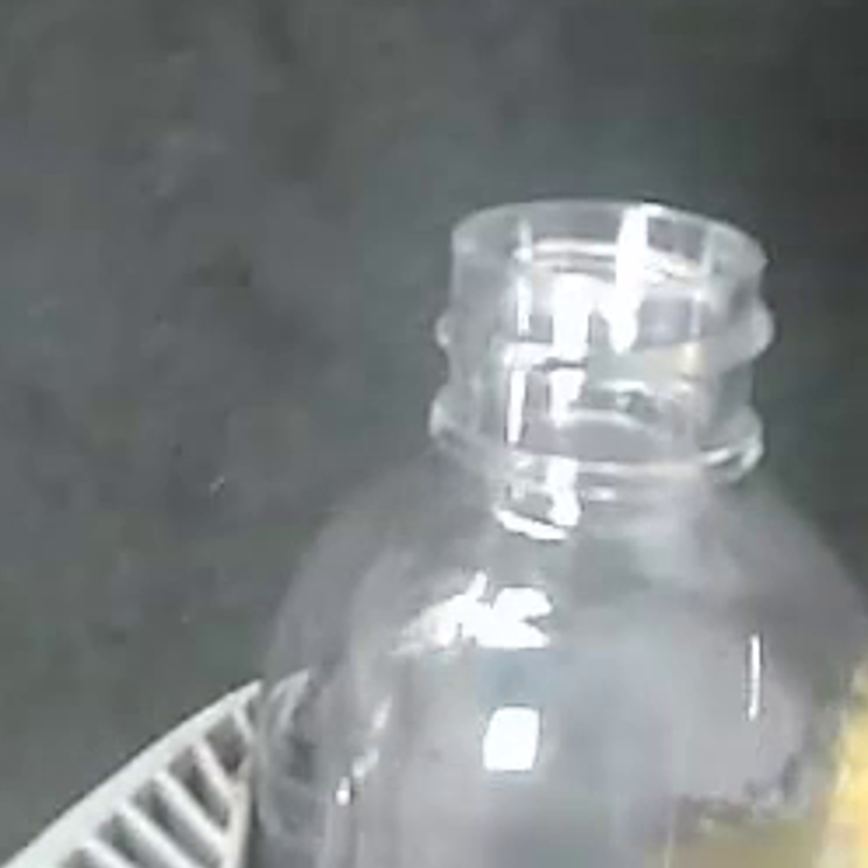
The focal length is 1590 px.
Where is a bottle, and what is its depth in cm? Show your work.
Pixel: (568, 729)
Edge pixels: (257, 776), (862, 776)
Apparent span = 862 − 257 = 605 px
True span ≈ 4.1 cm
Depth = focal length × true span ÷ apparent span = 1590 × 4.1 ÷ 605 = 10.8 cm
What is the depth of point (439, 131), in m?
0.158
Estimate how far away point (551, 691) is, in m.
0.100
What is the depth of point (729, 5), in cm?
15.1
